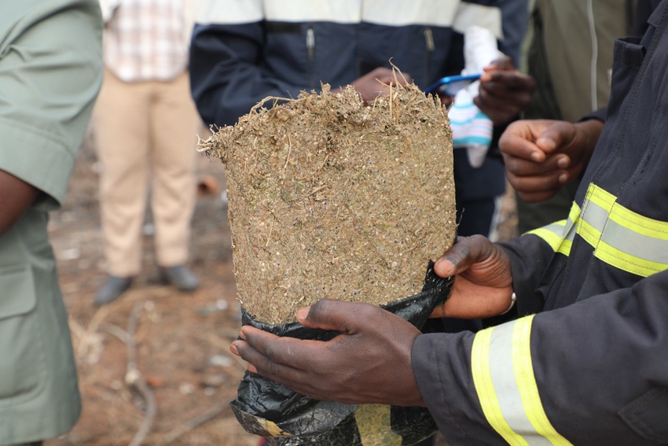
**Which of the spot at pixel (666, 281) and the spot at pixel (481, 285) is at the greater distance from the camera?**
The spot at pixel (481, 285)

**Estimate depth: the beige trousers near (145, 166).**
Approx. 4.42 m

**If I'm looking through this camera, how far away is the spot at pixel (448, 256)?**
Approx. 2.04 m

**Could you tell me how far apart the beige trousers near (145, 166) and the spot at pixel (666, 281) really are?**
Approx. 3.06 m

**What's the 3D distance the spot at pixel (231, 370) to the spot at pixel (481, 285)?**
Approx. 1.90 m

